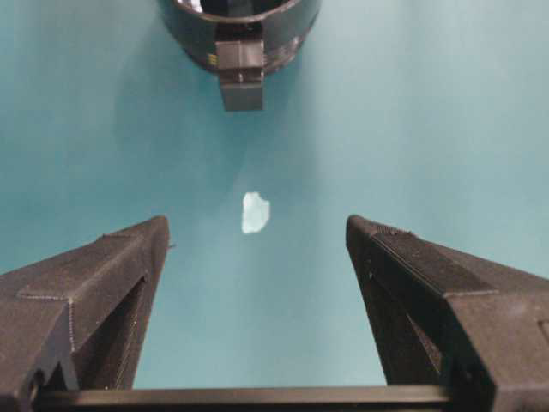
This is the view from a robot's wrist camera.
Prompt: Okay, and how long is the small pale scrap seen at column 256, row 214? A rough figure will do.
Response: roughly 2 cm

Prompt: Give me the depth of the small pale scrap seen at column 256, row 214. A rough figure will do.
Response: roughly 24 cm

